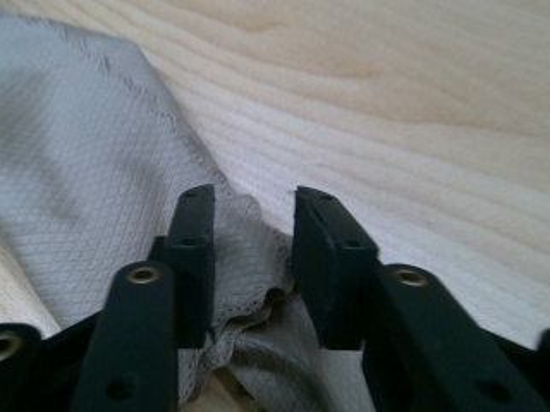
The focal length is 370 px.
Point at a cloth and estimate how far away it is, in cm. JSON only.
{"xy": [64, 153], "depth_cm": 13.2}
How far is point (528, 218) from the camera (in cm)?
12.6
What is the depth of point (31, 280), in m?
0.110
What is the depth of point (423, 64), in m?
0.156
